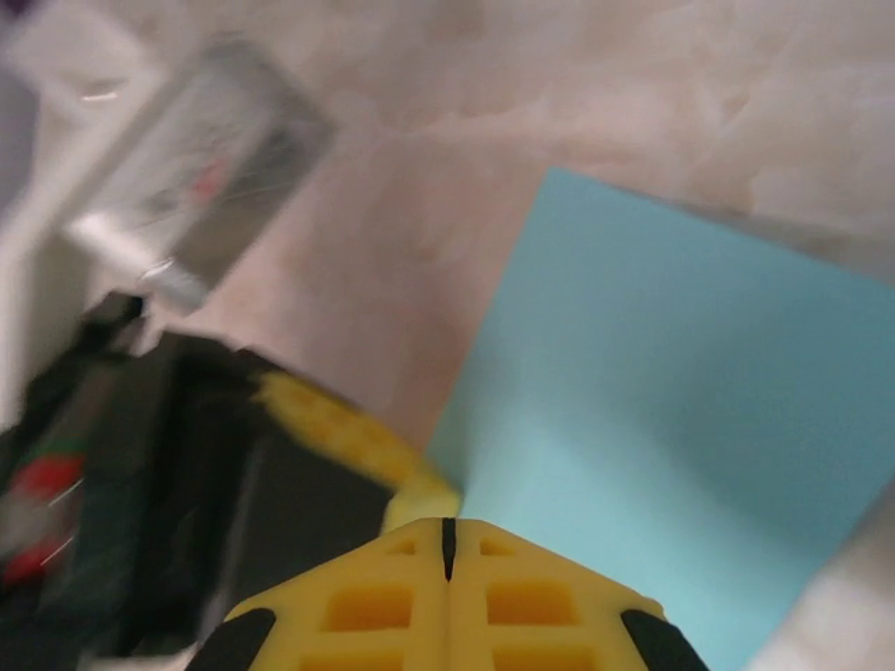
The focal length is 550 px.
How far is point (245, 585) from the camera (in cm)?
11.0
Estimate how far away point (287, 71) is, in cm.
22.1
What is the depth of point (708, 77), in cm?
11.7
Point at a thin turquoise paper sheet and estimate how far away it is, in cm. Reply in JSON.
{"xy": [669, 413], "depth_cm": 12.1}
